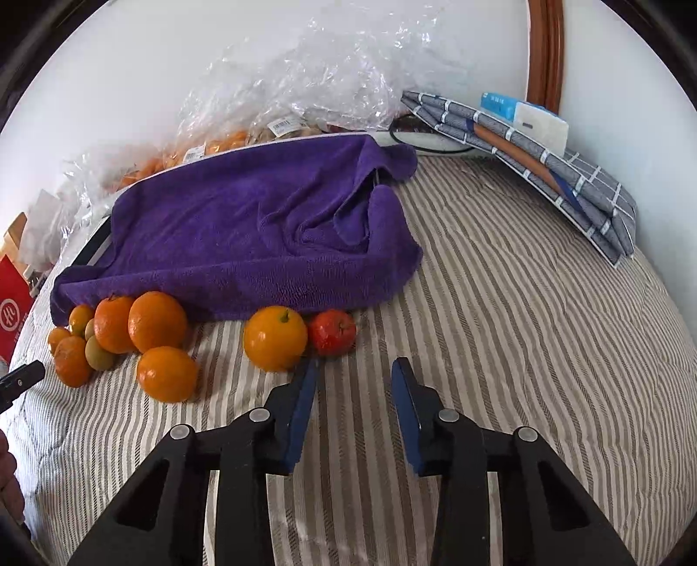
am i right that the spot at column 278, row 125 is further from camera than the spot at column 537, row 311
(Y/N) Y.
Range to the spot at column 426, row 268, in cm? It's about 17.1cm away.
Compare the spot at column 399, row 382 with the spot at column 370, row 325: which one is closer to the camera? It's the spot at column 399, row 382.
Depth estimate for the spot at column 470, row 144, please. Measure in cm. Maybe 24.6cm.
